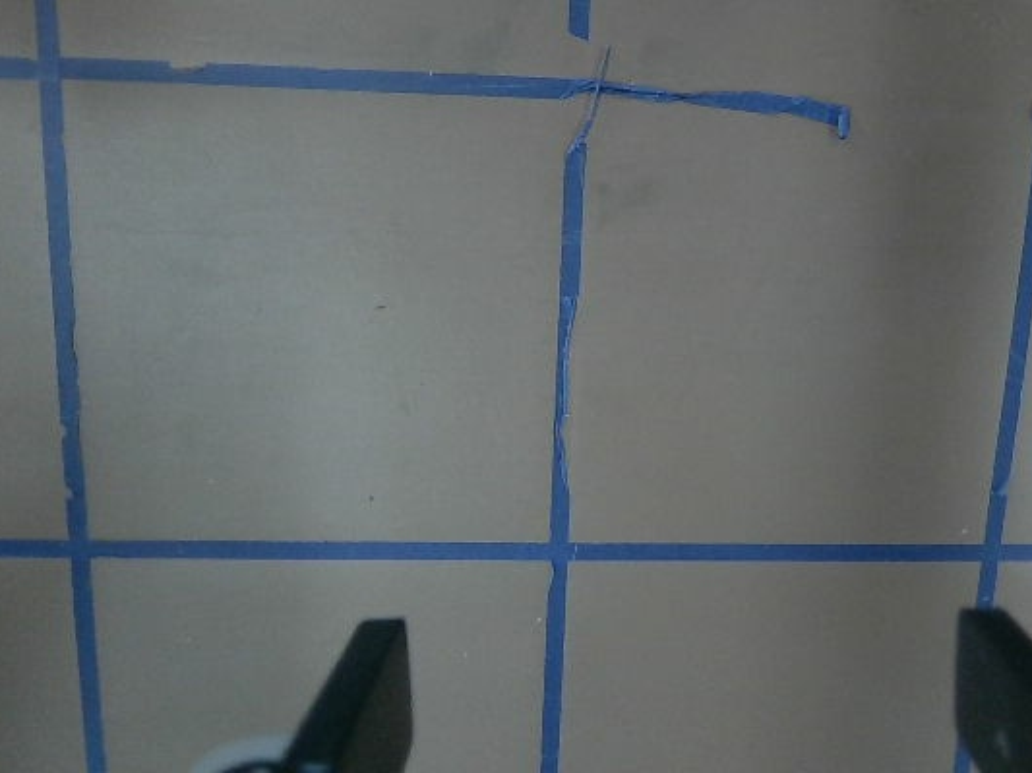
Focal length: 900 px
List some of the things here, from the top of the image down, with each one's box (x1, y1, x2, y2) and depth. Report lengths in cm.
blue tape: [542, 50, 610, 773], 43.7 cm
blue tape: [62, 58, 850, 138], 44.2 cm
blue tape: [575, 542, 982, 564], 47.9 cm

